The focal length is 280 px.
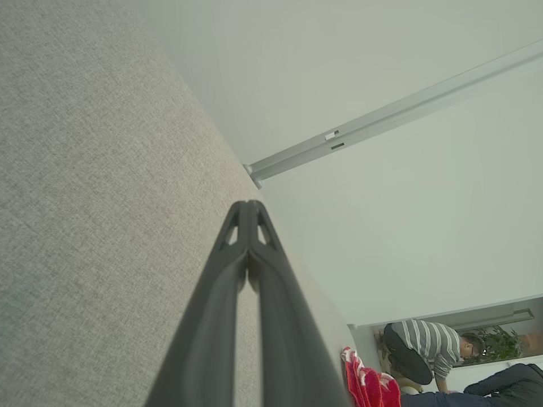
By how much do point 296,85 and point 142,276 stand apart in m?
0.55

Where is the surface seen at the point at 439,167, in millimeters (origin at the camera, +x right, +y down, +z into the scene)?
(432, -93, 750)

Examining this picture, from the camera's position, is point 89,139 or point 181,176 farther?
point 181,176

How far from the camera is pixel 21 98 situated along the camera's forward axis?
135 millimetres

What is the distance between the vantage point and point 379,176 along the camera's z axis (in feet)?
2.55

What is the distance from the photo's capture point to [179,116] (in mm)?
287

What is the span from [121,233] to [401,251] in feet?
3.19

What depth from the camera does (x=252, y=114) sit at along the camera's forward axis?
0.65 meters

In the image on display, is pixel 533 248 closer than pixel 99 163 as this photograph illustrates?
No

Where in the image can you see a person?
[427, 350]

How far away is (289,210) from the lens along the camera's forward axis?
0.86 m

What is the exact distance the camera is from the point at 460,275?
103.9 centimetres

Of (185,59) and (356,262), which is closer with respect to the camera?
(185,59)

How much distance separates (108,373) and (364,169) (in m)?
0.73

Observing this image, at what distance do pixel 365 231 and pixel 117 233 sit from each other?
2.776ft

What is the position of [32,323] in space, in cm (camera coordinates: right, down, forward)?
(-11.1, 5.7, 11.4)

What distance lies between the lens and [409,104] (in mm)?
633

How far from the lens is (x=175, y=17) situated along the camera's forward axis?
1.685 ft
